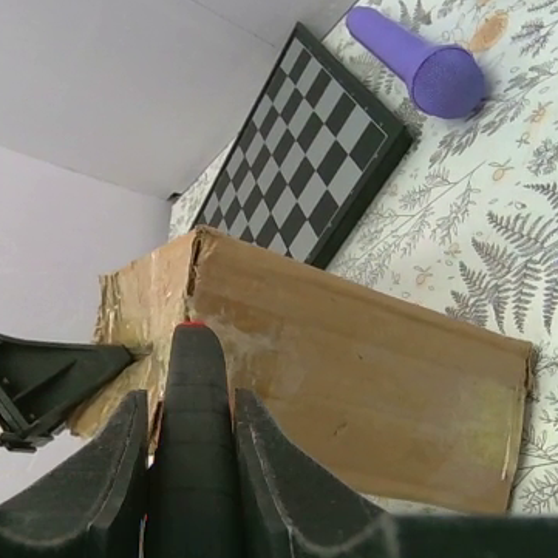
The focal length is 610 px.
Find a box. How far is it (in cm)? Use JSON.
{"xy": [394, 391], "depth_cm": 30.8}
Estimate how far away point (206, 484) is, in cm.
10.9
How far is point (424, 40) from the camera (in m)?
0.46
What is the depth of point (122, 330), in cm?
38.4
